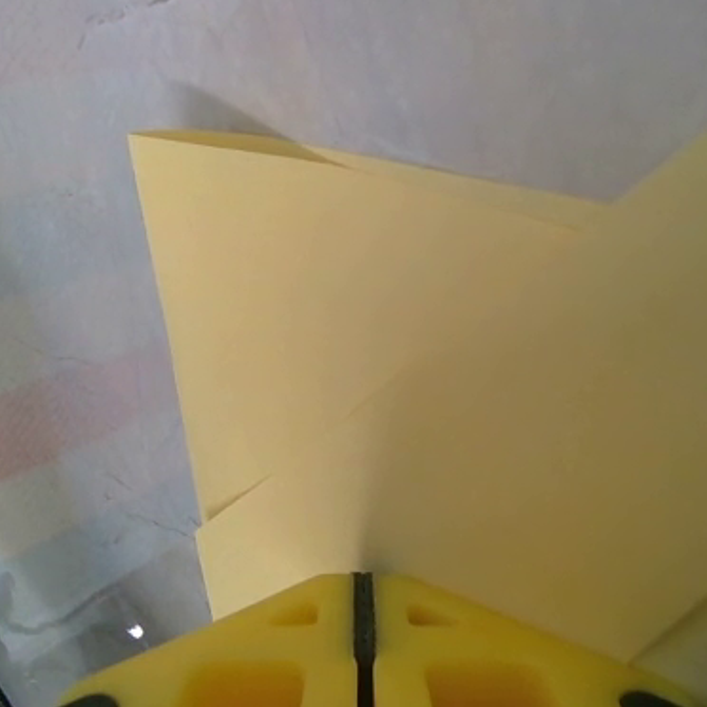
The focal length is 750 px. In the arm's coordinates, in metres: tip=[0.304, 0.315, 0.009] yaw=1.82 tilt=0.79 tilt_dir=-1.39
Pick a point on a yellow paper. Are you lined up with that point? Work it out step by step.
Yellow paper: pixel (662, 396)
Where the gripper would land, going straight down: (379, 606)
Offset right in the image ~ 0.030 m
Offset up in the image ~ 0.042 m
Image right, in the arm's axes = (cos(yaw), sin(yaw)) = (cos(1.82), sin(1.82)) = (-0.247, 0.969)
Image up, in the arm's axes = (-sin(yaw), cos(yaw)) = (-0.969, -0.247)
Move = offset right * image right + offset up * image up = 0.030 * (-0.247, 0.969) + 0.042 * (-0.969, -0.247) = (-0.048, 0.019) m
Goal = tip + move = (0.304, 0.315) + (-0.048, 0.019) = (0.256, 0.334) m
Length of the move = sqrt((-0.048)**2 + 0.019**2) = 0.052 m
Lined up (within 0.02 m)? 0.052 >= 0.02, so no
